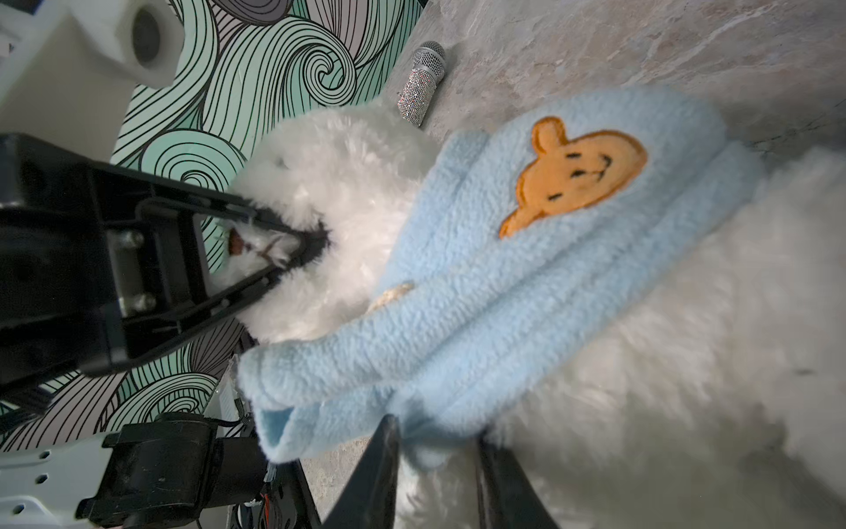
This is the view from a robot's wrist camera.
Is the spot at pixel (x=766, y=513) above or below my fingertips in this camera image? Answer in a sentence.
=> The spot at pixel (x=766, y=513) appears below the fingertips in the camera image.
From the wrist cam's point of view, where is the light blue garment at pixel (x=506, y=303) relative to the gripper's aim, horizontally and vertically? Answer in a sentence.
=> Depth aside, aligning with the light blue garment needs a move of 0.018 m to the right and 0.048 m up.
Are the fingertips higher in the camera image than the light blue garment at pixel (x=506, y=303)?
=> No.
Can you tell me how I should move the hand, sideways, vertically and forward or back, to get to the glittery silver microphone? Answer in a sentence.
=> To touch the glittery silver microphone, the robot must shift its gripper 0.001 m to the left, 0.128 m up and 0.419 m forward.
